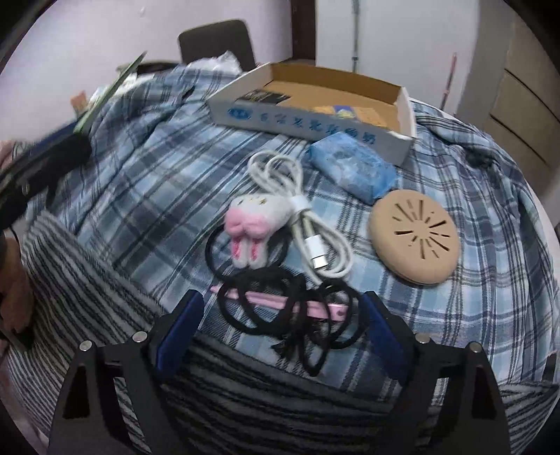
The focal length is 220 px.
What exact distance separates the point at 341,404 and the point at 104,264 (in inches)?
7.34

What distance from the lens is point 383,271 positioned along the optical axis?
0.443ft

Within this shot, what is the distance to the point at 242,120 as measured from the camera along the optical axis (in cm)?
22.8

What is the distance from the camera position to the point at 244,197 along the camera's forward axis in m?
0.136

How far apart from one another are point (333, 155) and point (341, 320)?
0.440 feet

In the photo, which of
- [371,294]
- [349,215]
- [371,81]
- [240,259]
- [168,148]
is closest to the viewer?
[371,294]

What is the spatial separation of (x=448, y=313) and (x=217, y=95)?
334 millimetres

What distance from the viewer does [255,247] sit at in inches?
5.21

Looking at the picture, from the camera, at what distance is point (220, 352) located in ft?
0.336

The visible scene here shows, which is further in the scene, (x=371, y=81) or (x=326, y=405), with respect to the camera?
(x=371, y=81)

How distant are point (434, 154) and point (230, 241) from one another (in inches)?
10.52

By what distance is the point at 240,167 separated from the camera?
200 mm

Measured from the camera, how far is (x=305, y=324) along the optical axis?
102 mm

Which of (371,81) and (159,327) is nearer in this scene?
(159,327)

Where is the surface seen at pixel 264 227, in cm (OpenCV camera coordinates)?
(-0.8, -0.4, 12.7)

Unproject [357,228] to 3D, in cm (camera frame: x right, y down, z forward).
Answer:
(6.0, -0.4, 15.6)

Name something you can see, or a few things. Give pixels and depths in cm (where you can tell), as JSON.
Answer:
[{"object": "black hair ties", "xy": [287, 315]}, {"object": "plaid cloth", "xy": [147, 182], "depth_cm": 19.9}]

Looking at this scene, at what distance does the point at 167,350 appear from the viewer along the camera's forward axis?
64mm
